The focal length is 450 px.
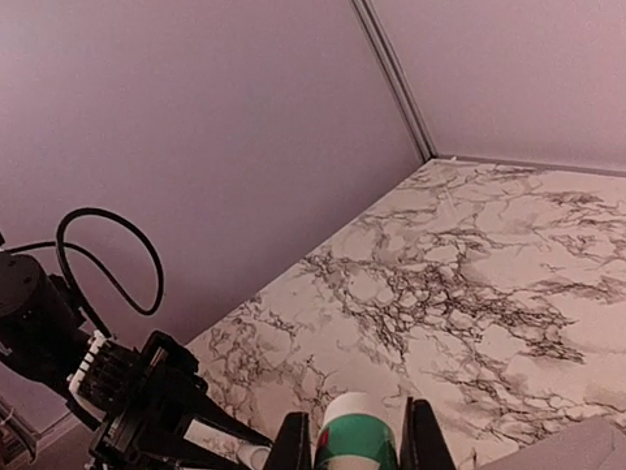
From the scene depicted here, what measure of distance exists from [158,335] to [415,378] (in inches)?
11.22

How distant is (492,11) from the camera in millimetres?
610

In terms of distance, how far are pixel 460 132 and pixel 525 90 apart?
0.688 feet

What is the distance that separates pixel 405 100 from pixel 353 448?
3.054 feet

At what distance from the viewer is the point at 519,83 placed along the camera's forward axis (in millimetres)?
657

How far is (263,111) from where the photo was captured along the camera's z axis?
2.654 ft

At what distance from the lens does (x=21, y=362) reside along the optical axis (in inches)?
10.67

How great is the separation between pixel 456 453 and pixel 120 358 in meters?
0.30

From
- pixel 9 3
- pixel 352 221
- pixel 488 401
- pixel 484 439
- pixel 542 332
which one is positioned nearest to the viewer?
pixel 484 439

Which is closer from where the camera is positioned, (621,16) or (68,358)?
(68,358)

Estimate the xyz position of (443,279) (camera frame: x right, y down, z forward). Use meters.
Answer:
(0.173, 0.060, 0.580)

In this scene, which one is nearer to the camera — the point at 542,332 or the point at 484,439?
the point at 484,439

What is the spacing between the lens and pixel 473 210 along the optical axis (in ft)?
2.24

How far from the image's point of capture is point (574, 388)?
0.35m

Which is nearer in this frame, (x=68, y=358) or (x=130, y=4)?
(x=68, y=358)

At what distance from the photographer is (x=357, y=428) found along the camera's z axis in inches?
3.28

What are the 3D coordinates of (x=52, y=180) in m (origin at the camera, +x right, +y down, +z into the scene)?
(-0.434, -0.084, 0.658)

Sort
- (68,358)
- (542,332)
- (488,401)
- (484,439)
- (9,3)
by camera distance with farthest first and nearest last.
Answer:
(9,3) > (542,332) > (488,401) > (484,439) > (68,358)

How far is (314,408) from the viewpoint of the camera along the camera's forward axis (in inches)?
19.53

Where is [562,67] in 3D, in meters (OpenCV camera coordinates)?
(0.373, -0.248, 0.566)

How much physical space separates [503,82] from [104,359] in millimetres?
720

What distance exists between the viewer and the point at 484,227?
63.0 centimetres

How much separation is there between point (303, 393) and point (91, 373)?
14.04 inches
